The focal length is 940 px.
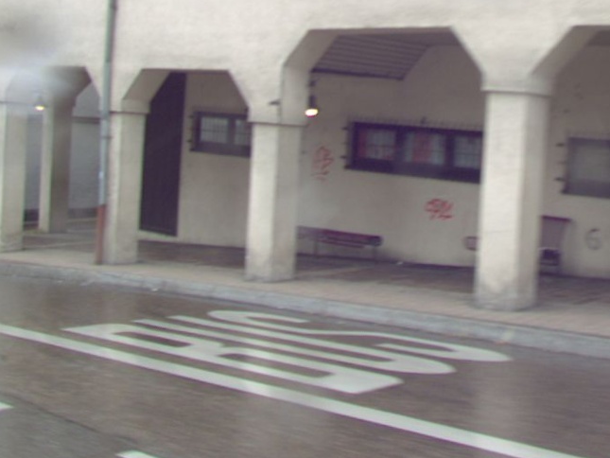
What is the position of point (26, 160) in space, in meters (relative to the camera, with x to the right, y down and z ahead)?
(-4.92, -1.21, 17.28)

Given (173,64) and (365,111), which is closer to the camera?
(173,64)

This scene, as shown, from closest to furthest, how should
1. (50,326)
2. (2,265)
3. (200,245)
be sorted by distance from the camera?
(2,265), (200,245), (50,326)

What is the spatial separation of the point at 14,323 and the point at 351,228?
6.30 meters

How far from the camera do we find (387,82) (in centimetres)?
1453

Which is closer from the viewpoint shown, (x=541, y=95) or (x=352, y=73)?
(x=541, y=95)

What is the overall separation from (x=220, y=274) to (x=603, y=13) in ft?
22.9

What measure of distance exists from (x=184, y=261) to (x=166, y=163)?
351 centimetres

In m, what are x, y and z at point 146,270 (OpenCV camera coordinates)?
(-2.37, 0.58, 14.65)

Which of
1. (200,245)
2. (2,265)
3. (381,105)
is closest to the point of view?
(381,105)

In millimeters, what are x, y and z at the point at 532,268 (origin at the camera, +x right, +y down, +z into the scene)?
(2390, 401, 9720)

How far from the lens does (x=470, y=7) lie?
975cm

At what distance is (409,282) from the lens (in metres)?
12.2

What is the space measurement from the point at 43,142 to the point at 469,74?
11.6 metres

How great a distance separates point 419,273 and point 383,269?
862 millimetres

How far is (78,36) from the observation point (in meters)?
15.0

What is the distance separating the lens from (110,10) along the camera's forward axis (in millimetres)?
14231

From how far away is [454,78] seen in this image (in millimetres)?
13593

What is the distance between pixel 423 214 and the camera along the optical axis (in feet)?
46.3

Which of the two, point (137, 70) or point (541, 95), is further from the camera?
point (137, 70)

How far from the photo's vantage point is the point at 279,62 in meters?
11.8

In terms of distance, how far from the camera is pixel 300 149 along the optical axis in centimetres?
1225

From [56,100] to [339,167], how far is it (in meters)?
8.75
